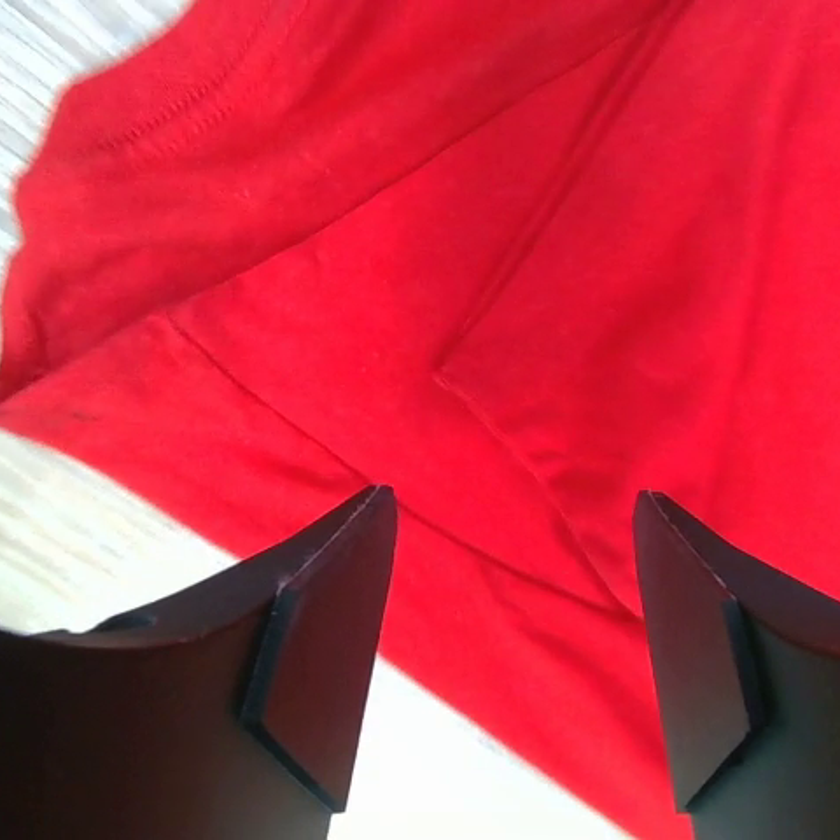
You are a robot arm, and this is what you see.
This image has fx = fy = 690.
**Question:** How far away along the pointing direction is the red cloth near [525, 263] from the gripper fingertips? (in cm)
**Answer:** 7.8

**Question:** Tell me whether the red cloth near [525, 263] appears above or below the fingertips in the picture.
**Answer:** above

